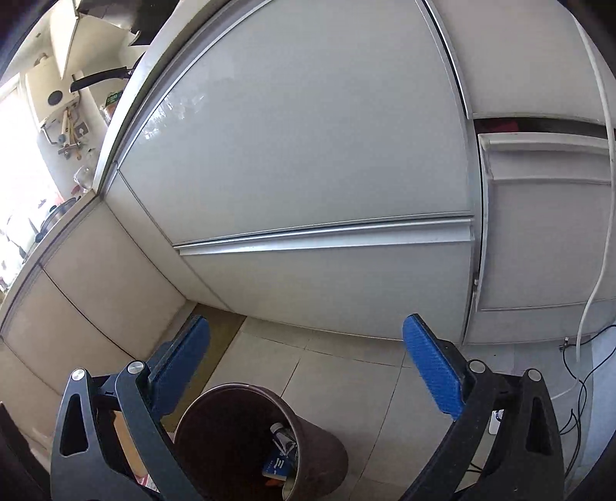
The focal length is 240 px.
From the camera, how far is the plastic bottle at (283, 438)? Approximately 391 millimetres
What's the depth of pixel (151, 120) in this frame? Approximately 304 millimetres
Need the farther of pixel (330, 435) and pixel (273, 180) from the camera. Pixel (330, 435)
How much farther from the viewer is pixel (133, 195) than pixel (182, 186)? Approximately 124 millimetres
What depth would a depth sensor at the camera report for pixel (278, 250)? Approximately 417 millimetres
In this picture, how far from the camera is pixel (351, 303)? Approximately 450 millimetres
